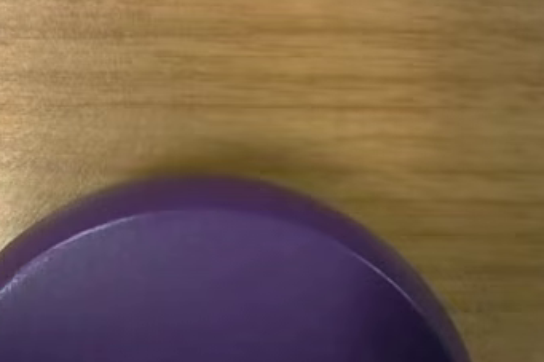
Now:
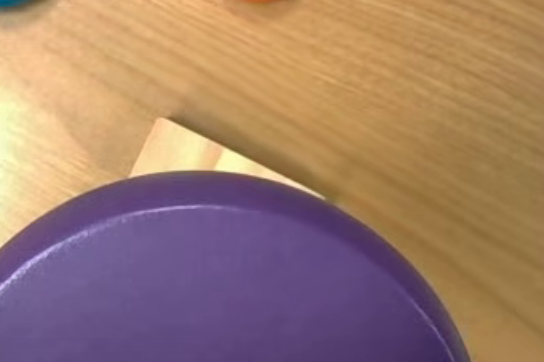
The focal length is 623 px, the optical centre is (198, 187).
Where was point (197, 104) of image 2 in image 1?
out of view
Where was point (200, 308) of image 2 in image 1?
moved
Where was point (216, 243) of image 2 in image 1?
moved
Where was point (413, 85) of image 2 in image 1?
out of view
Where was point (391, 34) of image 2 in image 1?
out of view
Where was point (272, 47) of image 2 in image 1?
out of view
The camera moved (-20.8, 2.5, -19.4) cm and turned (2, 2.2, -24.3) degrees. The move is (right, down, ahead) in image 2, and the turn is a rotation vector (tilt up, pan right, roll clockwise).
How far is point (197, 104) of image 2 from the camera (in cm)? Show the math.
Match in image 1: out of view, so can't triangulate
Depth by eye ~ 28.9 cm
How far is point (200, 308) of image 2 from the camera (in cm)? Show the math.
Match in image 1: it moved, so can't triangulate
Depth by eye ~ 7.3 cm
